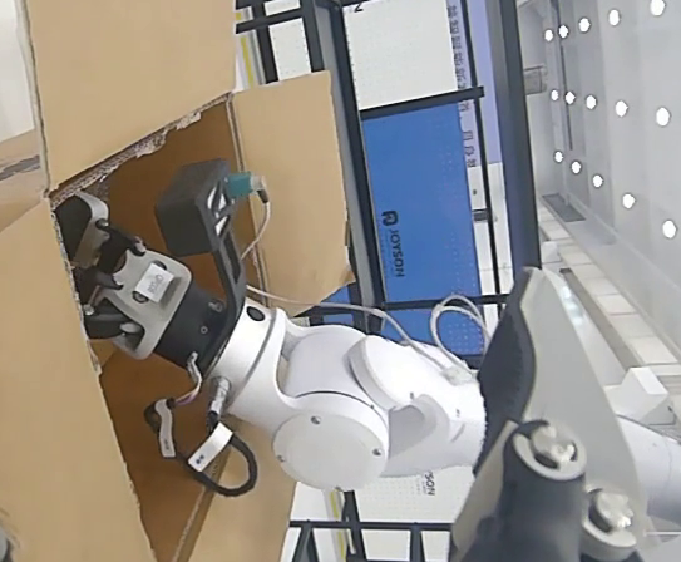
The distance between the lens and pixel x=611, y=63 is 6193 mm.
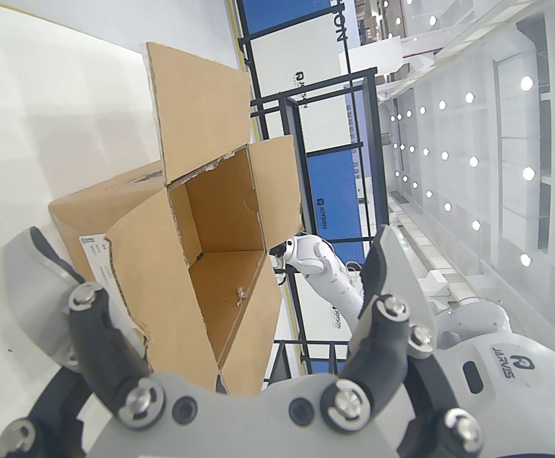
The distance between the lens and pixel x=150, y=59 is 197 mm.
